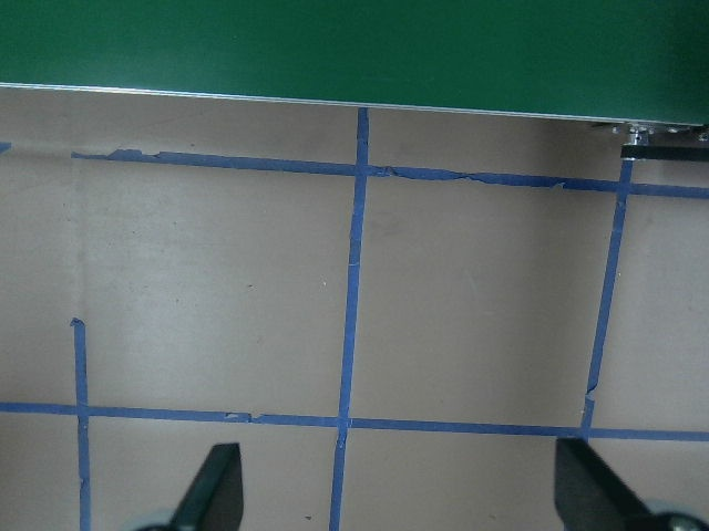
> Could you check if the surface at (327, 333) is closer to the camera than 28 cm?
no
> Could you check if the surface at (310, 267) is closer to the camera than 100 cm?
yes
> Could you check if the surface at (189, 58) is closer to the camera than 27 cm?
no
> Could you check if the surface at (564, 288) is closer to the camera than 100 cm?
yes
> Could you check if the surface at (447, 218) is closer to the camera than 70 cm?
yes
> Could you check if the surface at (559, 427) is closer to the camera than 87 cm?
yes
